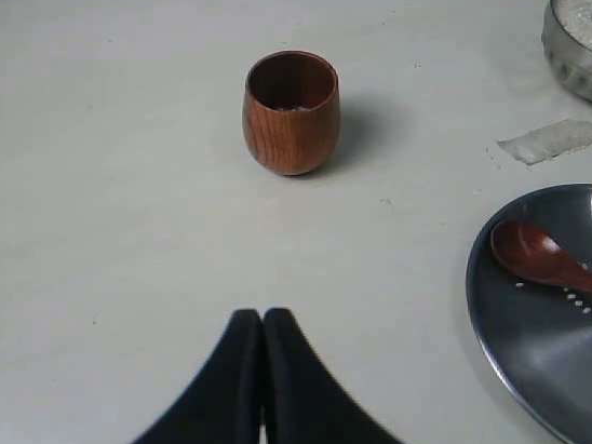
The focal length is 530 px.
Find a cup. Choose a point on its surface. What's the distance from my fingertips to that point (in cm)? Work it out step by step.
Where the fingertips would meet: pixel (262, 350), depth ≈ 12.0 cm
Cup: pixel (292, 113), depth ≈ 35.9 cm
Ahead = object depth - fingertip depth = 35.9 - 12.0 = 23.9 cm
Right of the fingertips ≈ 2.3 cm
Down from the fingertips ≈ -9.6 cm
Distance = √(ahead² + right² + down²) = √(23.9² + 2.3² + (-9.6)²) = 25.9 cm
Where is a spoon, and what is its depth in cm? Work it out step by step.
Location: (524, 249)
Opposite edges: (535, 281), (557, 245)
Size in pixels = √((557 - 535)² + (281 - 245)²) = 42 px
Physical size ≈ 3.0 cm
Depth = focal length · physical size / size in pixels = 530 · 3.0 / 42 = 37.9 cm
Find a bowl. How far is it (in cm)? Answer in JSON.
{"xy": [575, 64], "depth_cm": 43.8}
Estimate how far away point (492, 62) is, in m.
0.50
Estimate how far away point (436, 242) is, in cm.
39.2
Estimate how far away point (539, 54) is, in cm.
50.2
